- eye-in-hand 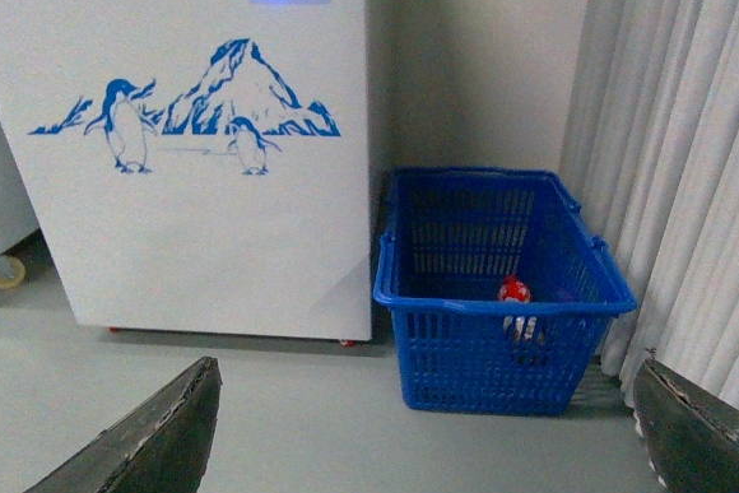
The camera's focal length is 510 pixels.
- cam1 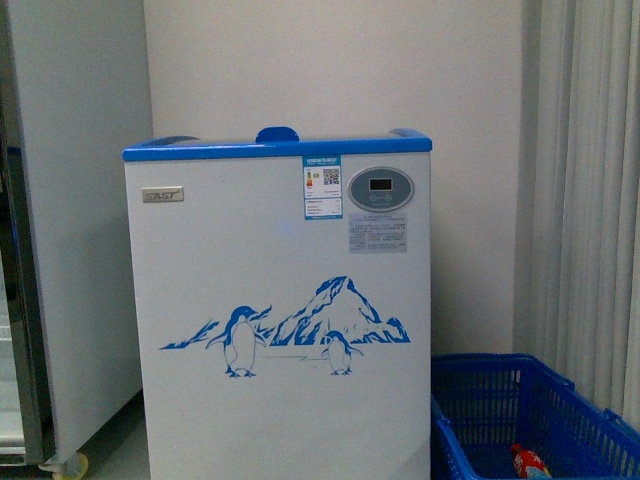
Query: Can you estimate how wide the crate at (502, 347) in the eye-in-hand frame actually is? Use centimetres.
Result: Close to 33.1 cm.
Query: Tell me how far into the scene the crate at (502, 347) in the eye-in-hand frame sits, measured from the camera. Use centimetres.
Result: About 72.4 cm from the camera.
